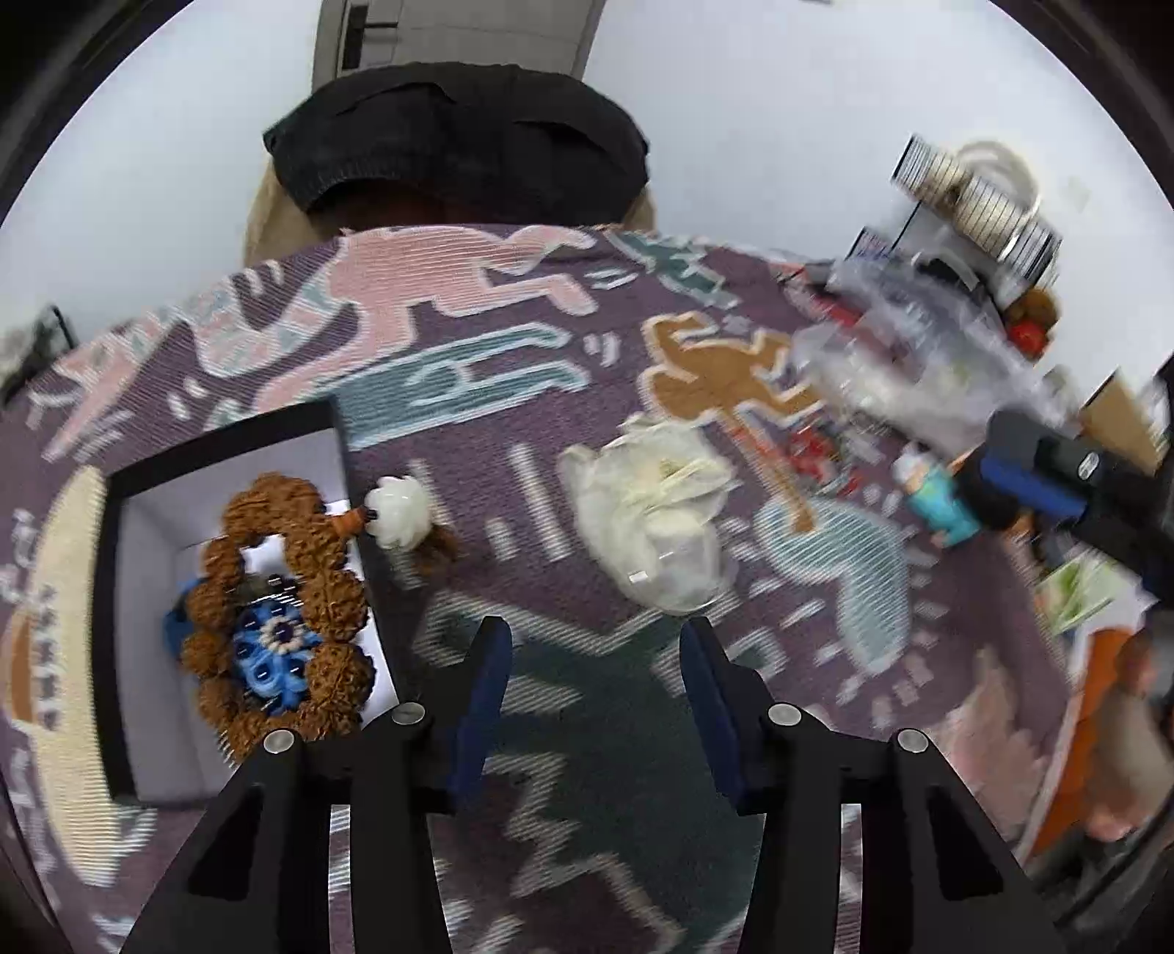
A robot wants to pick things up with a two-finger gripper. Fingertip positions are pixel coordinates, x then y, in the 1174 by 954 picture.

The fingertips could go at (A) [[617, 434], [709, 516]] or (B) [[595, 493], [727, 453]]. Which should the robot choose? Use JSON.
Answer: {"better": "A", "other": "finger_hits_object"}

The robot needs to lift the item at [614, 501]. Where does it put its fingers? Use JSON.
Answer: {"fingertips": [[559, 475], [732, 487]]}

